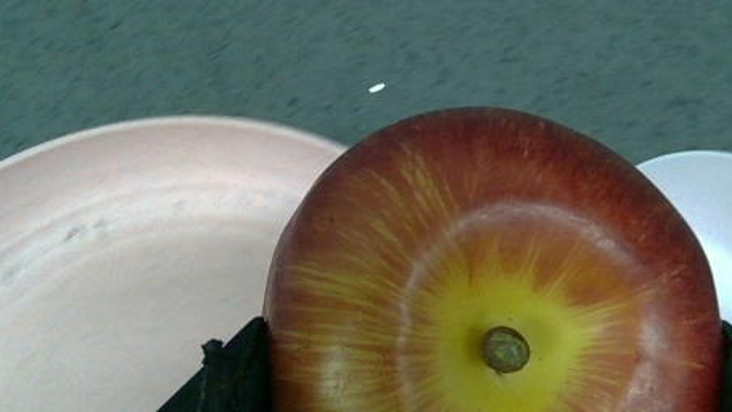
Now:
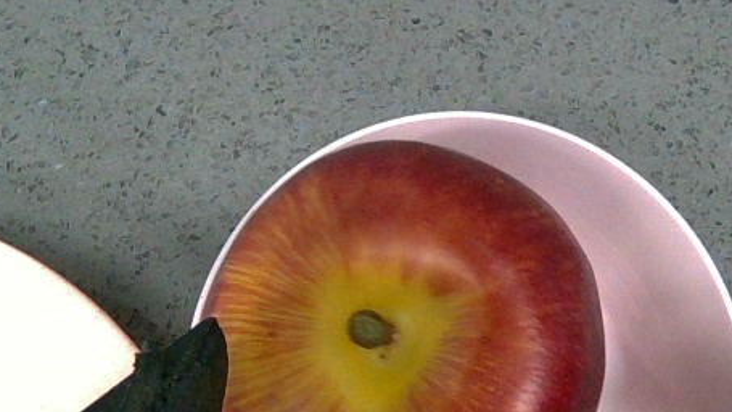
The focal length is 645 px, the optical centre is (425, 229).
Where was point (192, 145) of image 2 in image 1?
hidden
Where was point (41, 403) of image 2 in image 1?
hidden
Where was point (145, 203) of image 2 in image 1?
hidden
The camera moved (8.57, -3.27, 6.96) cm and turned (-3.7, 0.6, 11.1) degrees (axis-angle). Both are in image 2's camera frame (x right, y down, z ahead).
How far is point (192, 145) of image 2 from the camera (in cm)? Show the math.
Match in image 1: hidden, so can't triangulate
Depth by eye ~ 19.5 cm
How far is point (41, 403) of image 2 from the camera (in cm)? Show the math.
Match in image 1: hidden, so can't triangulate
Depth by eye ~ 15.7 cm
